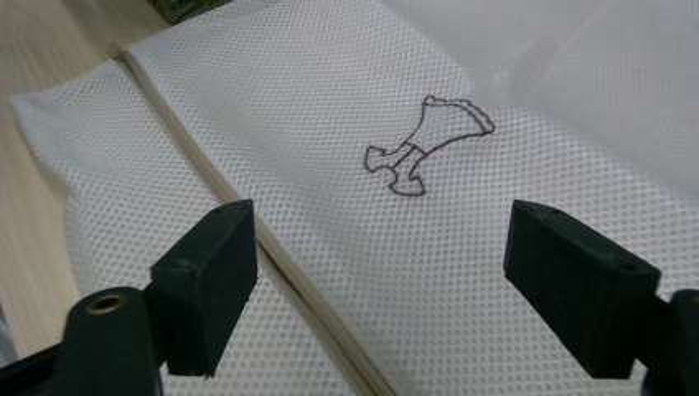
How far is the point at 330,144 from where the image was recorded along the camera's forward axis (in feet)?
0.721

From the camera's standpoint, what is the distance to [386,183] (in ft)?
0.669

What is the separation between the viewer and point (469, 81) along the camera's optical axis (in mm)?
238

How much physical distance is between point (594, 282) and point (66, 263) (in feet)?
0.760

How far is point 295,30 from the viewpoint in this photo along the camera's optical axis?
0.272m

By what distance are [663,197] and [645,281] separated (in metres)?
0.161

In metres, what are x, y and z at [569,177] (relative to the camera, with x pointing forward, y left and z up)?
(0.198, -0.122, 0.011)

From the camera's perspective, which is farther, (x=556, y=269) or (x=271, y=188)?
(x=271, y=188)

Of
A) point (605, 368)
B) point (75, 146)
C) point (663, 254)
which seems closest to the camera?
point (605, 368)

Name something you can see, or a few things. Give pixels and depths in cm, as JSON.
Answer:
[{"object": "printed dress emblem", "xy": [424, 144], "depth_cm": 21.3}]

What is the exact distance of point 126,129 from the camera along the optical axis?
230 millimetres

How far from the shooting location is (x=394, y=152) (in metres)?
0.213

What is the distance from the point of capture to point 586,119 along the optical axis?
224 mm

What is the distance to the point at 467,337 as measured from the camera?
164 mm

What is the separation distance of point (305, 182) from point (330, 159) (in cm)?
2.2

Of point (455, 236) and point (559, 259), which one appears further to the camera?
point (455, 236)

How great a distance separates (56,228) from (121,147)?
58 mm

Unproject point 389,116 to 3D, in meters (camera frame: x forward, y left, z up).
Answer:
(0.229, -0.026, 0.052)
